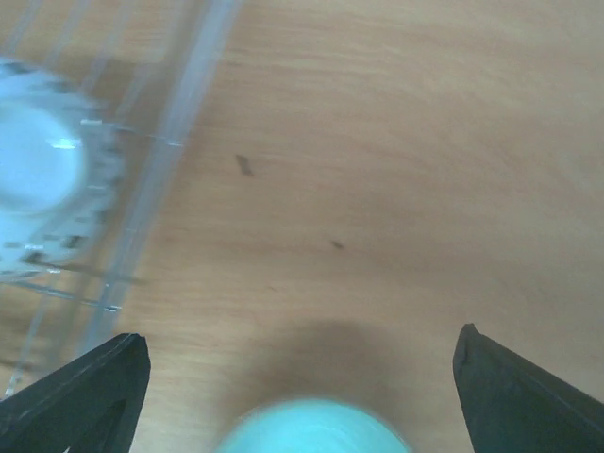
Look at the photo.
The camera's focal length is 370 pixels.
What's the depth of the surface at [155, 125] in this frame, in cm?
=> About 27.1 cm
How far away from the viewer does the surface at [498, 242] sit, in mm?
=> About 270 mm
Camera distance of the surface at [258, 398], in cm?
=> About 23.4 cm
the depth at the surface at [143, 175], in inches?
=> About 10.3 in
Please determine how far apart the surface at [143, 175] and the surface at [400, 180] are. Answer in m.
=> About 0.185 m
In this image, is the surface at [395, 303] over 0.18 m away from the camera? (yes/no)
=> Yes
